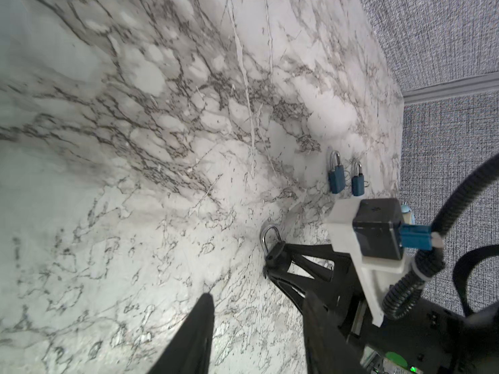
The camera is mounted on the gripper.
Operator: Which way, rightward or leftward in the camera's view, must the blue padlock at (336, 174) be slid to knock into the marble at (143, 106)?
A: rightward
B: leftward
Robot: B
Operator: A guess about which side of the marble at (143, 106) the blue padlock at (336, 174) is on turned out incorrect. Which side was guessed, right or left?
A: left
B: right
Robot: A
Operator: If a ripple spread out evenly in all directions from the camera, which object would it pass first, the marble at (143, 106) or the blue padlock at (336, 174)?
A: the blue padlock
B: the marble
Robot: B
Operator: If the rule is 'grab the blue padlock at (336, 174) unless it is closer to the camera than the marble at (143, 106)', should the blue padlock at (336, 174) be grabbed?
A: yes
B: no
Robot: A
